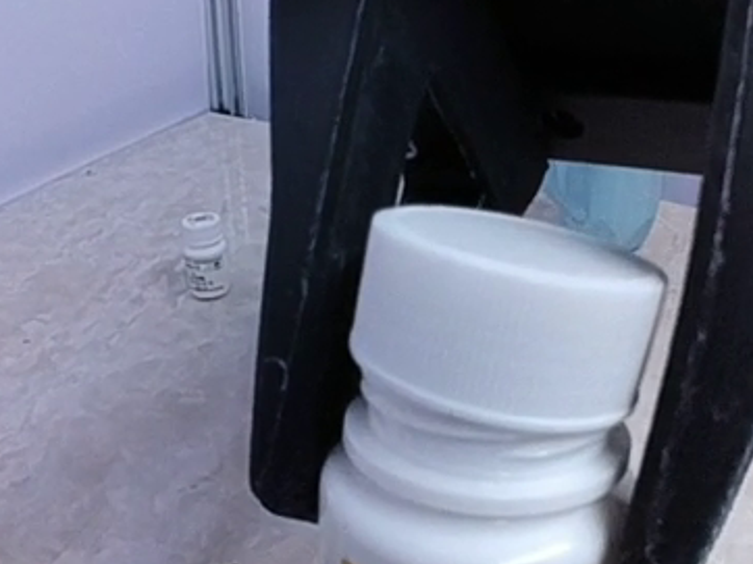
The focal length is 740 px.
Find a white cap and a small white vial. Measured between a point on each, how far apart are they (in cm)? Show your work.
White cap: at (494, 317), depth ≈ 5.6 cm
Small white vial: at (202, 232), depth ≈ 45.1 cm
Gap in the image plane ≈ 14.0 cm
Depth gap = 45.1 - 5.6 = 39.5 cm
Straight-line distance = √(gap in the image plane² + depth gap²) = √(14.0² + 39.5²) = 41.9 cm
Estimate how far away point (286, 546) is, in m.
0.289
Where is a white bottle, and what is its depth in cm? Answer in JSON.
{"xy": [471, 513], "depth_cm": 5.8}
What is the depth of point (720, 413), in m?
0.056
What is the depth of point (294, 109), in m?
0.080
